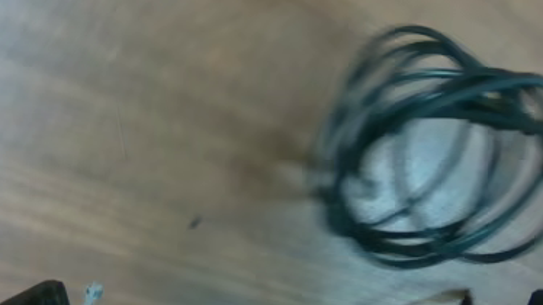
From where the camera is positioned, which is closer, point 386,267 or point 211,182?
point 211,182

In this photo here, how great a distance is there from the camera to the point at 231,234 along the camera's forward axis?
0.244m

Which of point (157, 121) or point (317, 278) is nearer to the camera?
point (157, 121)

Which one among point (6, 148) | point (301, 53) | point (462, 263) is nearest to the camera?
point (6, 148)

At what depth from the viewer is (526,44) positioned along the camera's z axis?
0.281m

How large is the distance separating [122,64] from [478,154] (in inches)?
8.45

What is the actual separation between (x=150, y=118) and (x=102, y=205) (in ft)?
0.148

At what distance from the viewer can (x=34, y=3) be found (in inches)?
7.52

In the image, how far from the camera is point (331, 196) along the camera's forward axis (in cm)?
26.0

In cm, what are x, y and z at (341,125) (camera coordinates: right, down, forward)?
(3.8, -1.4, 25.1)

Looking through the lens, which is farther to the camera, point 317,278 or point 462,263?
point 462,263

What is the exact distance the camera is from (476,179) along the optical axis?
0.293m

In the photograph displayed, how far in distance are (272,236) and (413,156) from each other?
0.095 metres

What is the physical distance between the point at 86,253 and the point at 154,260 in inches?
1.22

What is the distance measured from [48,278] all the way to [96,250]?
0.023 meters

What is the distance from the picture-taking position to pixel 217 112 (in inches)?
8.92

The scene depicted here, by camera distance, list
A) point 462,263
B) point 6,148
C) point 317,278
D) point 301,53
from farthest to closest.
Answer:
point 462,263 > point 317,278 > point 301,53 > point 6,148

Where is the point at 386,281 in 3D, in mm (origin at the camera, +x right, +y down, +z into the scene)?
(71, 79, 288)

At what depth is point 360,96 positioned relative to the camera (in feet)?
0.824

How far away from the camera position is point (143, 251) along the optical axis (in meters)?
0.231

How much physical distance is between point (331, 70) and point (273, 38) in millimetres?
36

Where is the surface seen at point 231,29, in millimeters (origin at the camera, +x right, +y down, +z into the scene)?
(-18, -57, 219)

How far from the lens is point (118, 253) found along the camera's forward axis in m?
0.227
